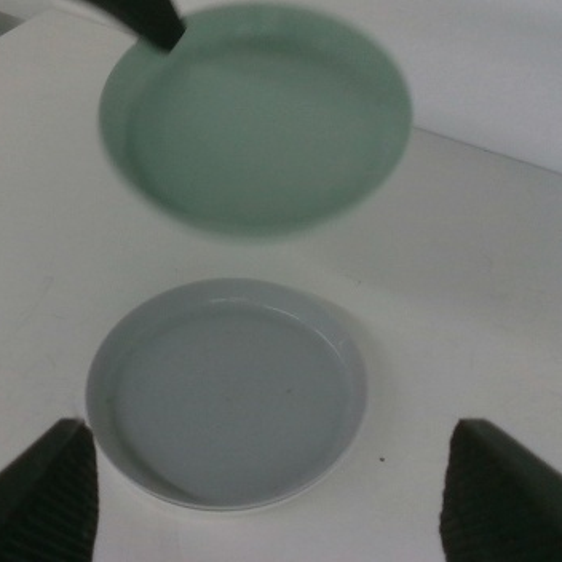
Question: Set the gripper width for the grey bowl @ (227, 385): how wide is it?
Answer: ~185 mm.

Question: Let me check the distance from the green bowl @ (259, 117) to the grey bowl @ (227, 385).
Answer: ~181 mm.

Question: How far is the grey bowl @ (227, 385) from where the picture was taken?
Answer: ~491 mm.

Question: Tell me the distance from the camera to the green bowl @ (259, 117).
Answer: ~428 mm.

